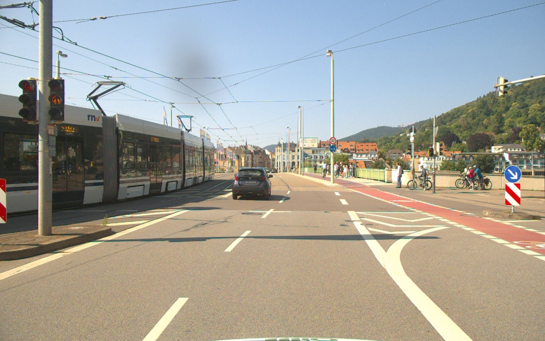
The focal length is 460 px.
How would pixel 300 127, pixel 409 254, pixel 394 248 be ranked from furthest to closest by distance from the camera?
pixel 300 127 → pixel 394 248 → pixel 409 254

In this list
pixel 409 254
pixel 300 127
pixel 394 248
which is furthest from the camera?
pixel 300 127

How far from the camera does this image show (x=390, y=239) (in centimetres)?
1002

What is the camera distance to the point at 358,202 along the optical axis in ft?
67.7

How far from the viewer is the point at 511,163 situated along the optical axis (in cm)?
1629

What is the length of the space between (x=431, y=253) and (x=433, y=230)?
11.6ft

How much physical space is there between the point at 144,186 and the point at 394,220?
12.5 metres

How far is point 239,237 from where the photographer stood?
9.98 meters

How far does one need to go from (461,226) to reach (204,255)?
310 inches

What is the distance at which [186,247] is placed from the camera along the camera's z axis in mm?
8691

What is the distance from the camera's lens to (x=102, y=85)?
21.5 m

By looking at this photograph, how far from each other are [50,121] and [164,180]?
15320 millimetres

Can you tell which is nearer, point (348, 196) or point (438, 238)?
point (438, 238)

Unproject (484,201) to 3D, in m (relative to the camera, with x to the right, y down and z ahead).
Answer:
(10.40, 1.61, 23.02)

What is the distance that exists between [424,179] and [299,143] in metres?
43.6

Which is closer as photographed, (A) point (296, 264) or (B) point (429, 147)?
(A) point (296, 264)

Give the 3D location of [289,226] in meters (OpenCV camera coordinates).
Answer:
(0.33, 1.47, 11.94)

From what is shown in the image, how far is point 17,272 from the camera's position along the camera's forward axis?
6.66 meters

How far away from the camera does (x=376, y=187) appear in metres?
33.7

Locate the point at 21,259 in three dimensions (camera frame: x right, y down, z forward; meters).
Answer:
(-4.27, 1.45, 7.67)

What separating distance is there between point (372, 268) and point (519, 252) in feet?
11.4

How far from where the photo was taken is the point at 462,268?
23.4ft

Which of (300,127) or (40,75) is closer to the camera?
(40,75)
